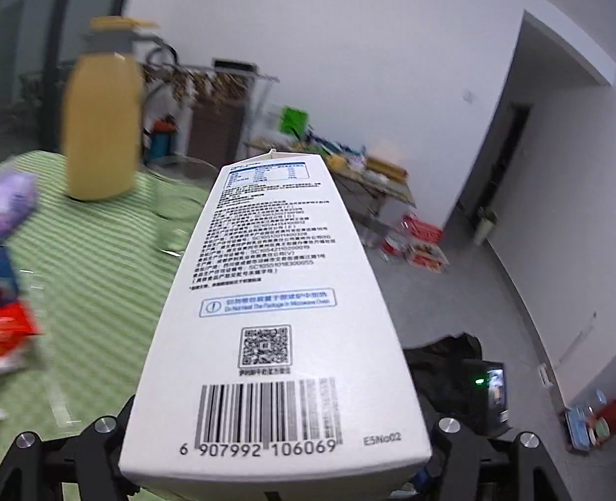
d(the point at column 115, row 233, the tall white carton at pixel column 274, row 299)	355 mm
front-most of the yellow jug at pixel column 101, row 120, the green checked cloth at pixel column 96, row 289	the green checked cloth
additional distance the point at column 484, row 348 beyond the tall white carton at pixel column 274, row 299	1534 mm
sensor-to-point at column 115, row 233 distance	350 mm
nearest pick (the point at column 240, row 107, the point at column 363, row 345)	the point at column 363, row 345
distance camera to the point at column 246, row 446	57 mm
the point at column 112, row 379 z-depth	194 mm
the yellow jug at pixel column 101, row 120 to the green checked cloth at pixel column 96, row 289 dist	268 mm
